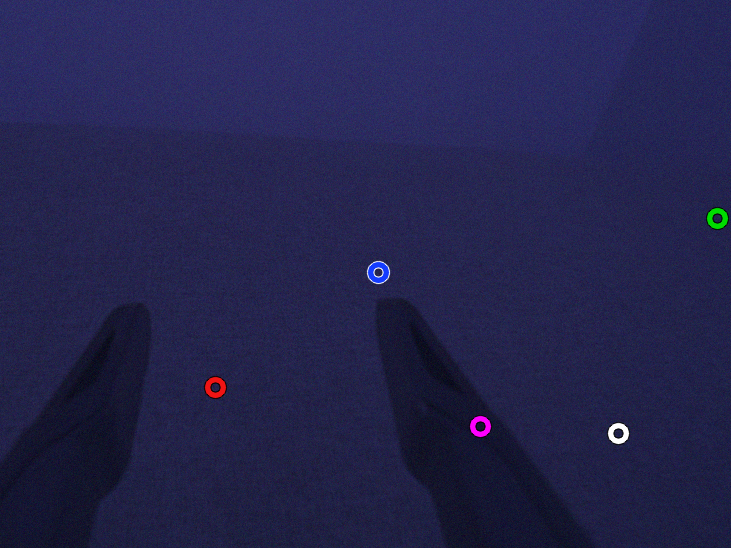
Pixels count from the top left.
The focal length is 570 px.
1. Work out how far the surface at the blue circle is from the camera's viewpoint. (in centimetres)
30.3 centimeters
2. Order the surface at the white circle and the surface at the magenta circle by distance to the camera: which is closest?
the surface at the magenta circle
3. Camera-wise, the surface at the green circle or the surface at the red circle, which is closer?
the surface at the red circle
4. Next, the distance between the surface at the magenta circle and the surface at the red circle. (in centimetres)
16.6 centimeters
